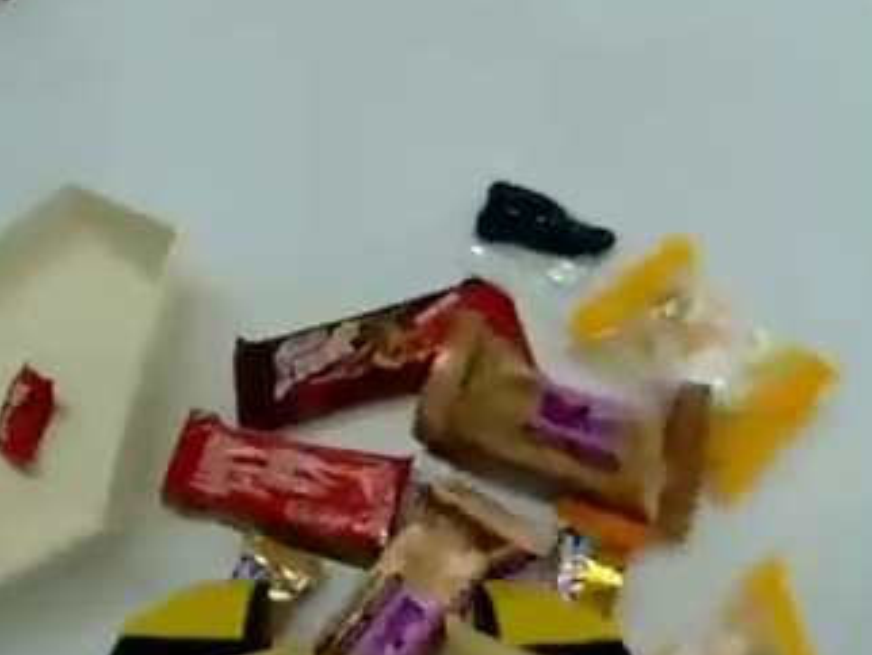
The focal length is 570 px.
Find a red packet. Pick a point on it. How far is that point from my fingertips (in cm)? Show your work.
Where the fingertips would meet: pixel (418, 567), depth: about 12.8 cm
Red packet: pixel (320, 496), depth: about 15.9 cm
Forward = object depth - fingertip depth = 15.9 - 12.8 = 3.1 cm
Right of the fingertips: about -2.6 cm
Down from the fingertips: about -0.9 cm
Distance = sqrt(forward^2 + right^2 + down^2) = sqrt(3.1^2 + (-2.6)^2 + (-0.9)^2) = 4.1 cm
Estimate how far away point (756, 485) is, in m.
0.131
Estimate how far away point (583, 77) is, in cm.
23.5
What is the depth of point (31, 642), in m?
0.172
